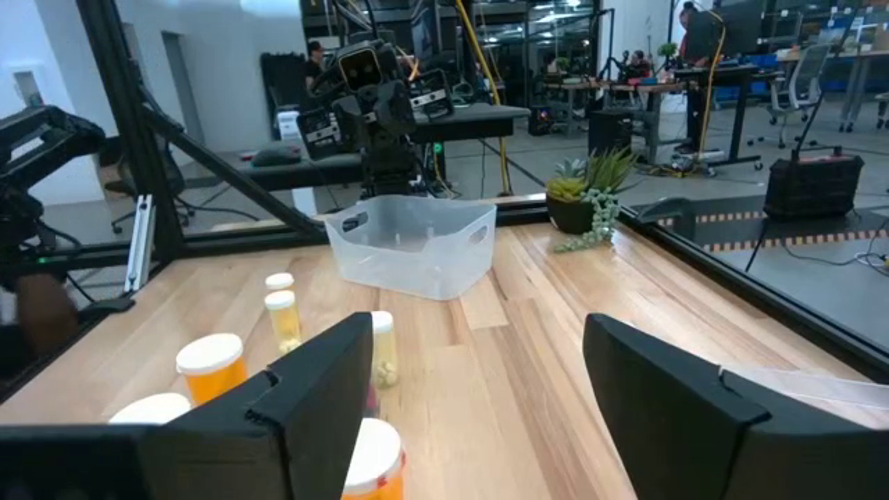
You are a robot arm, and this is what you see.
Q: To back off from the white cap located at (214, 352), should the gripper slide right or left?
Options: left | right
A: right
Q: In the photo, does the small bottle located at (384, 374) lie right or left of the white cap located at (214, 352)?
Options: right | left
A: right
